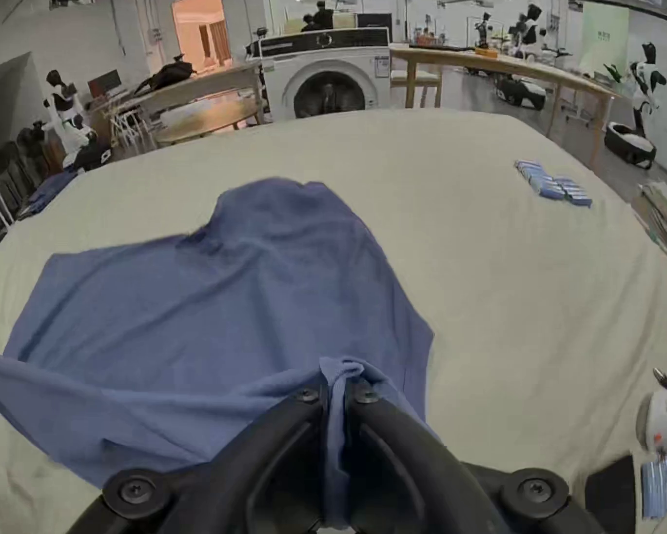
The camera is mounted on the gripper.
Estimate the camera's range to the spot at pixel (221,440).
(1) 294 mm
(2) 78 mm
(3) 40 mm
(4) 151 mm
4
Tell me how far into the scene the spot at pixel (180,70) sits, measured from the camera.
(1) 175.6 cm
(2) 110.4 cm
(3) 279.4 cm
2
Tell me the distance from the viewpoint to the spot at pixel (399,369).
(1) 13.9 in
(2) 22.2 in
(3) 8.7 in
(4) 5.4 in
3
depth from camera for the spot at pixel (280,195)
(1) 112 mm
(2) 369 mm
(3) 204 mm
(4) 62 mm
2
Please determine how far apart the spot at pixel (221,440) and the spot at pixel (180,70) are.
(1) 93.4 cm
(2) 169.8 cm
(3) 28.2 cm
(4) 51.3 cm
2
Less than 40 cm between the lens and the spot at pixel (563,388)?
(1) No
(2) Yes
2
